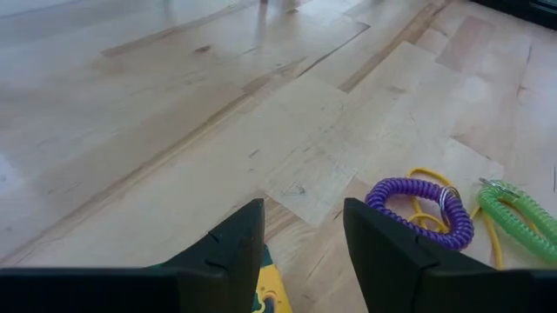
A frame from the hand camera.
> Say whether the arm needs to shift left or right to align with the yellow-and-green crayon box at pixel (269, 291).
(A) left
(B) right
A
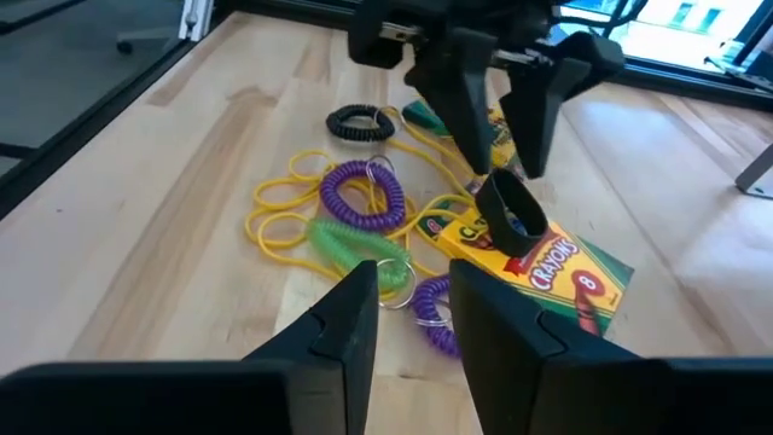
> Say whether the arm needs to shift left or right to align with the black coil at pixel (360, 121).
(A) right
(B) left
B
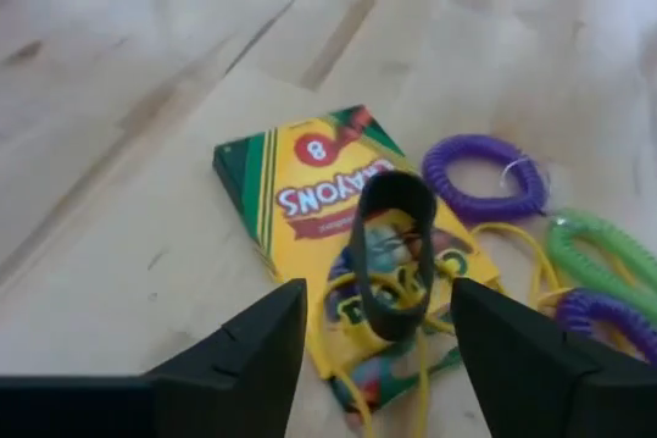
> Say whether the arm needs to shift left or right to align with the yellow-and-green crayon box at pixel (306, 194).
(A) right
(B) left
B
